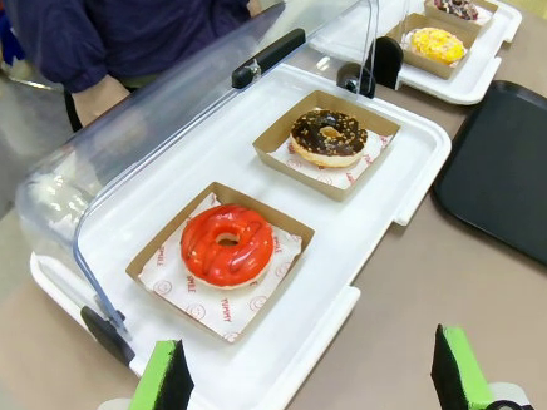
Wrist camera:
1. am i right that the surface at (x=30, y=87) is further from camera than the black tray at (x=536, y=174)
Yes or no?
Yes.
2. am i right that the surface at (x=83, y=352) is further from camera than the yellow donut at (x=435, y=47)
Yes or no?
No.
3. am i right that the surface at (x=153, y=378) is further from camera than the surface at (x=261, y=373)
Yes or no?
No.
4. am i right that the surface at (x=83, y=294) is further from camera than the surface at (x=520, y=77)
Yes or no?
No.
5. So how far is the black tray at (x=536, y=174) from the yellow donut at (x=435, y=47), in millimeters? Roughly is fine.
The vector from the black tray at (x=536, y=174) to the yellow donut at (x=435, y=47) has a length of 274 mm.
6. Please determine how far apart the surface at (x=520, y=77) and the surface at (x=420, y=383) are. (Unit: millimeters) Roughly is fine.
The distance separating the surface at (x=520, y=77) and the surface at (x=420, y=383) is roughly 597 mm.
